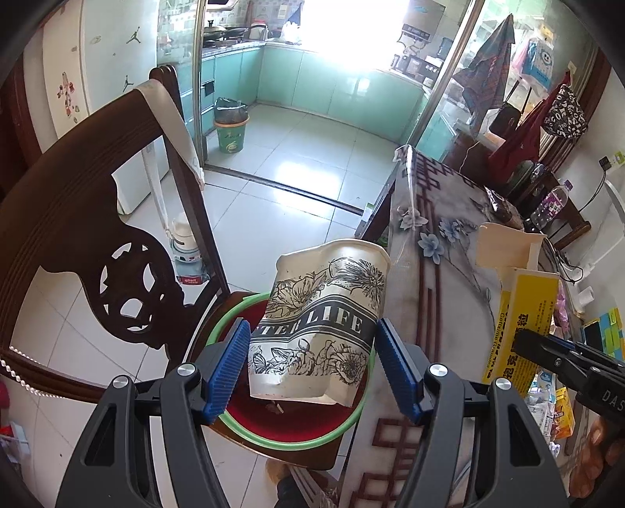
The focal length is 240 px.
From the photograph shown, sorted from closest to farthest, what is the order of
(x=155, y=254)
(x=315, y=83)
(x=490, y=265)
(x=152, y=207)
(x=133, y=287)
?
(x=490, y=265) → (x=133, y=287) → (x=155, y=254) → (x=152, y=207) → (x=315, y=83)

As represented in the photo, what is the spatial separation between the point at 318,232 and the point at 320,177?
519mm

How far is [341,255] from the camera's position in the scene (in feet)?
0.386

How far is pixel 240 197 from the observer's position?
1.369 metres

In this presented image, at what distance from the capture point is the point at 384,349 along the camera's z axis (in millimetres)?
100

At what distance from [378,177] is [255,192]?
995mm

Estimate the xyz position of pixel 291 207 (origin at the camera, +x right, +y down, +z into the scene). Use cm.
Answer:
(-13.0, -32.9, 140.1)

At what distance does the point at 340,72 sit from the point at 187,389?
2617 millimetres

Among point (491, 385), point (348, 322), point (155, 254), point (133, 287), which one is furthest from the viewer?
point (155, 254)

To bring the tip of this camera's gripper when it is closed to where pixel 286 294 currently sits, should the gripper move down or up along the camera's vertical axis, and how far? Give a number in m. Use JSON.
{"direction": "up", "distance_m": 0.019}

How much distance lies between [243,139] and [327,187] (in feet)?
2.485

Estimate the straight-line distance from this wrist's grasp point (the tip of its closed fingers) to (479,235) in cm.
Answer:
13.2

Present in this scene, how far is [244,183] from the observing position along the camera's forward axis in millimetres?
1441

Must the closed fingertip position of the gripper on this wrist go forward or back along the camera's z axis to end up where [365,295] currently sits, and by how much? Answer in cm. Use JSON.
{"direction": "back", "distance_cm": 2.1}

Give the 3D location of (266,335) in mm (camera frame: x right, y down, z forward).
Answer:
(-22, 34, 110)

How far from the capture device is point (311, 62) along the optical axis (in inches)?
69.86

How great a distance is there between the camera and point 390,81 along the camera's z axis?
176.7 centimetres

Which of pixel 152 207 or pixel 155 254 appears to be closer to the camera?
pixel 155 254

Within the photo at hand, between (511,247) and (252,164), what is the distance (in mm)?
1692

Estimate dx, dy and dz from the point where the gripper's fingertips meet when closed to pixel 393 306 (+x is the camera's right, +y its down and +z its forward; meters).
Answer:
(0.113, 0.027, 0.192)

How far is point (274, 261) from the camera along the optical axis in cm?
117.6

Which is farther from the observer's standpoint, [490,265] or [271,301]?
[490,265]

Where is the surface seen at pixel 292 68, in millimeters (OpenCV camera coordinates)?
(-208, -1991, 1852)

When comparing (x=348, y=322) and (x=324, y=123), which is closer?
(x=348, y=322)

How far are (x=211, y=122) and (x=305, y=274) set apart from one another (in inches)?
79.42

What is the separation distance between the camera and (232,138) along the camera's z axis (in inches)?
59.33

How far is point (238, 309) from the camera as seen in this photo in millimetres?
340
